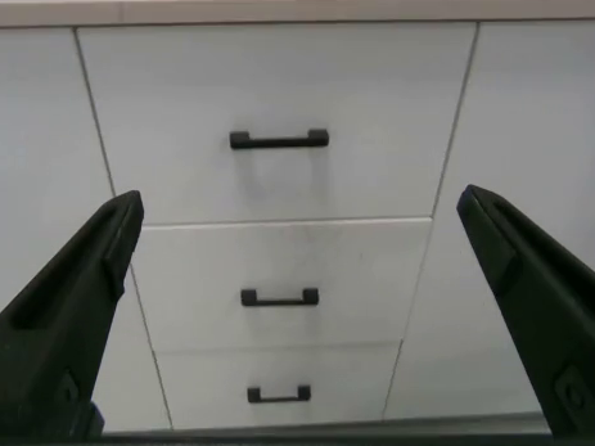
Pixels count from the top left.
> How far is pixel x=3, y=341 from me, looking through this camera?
Looks like 2.8 inches.
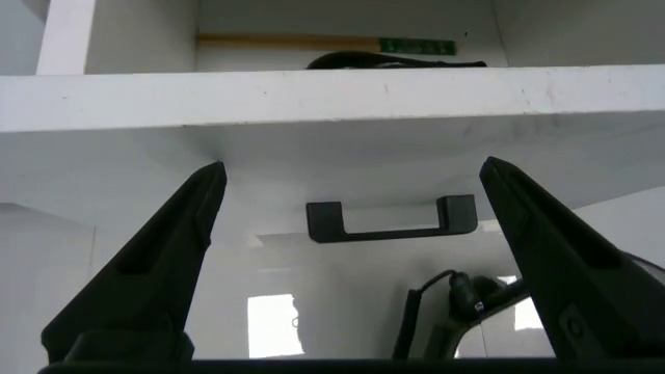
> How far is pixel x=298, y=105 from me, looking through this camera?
Looks like 4.5 inches.
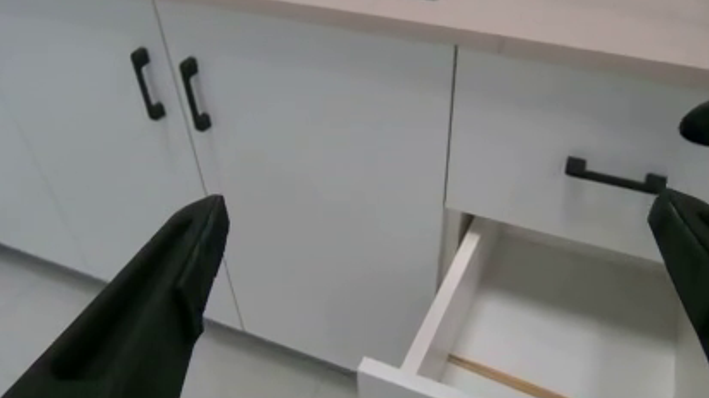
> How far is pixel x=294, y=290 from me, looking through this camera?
Looks like 35.8 inches.
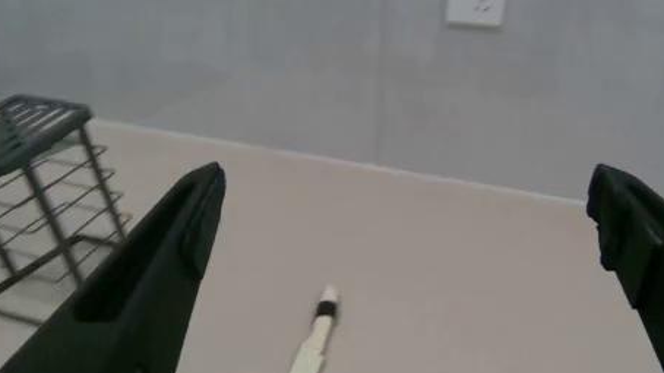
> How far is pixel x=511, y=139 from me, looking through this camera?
Looks like 30.6 inches.
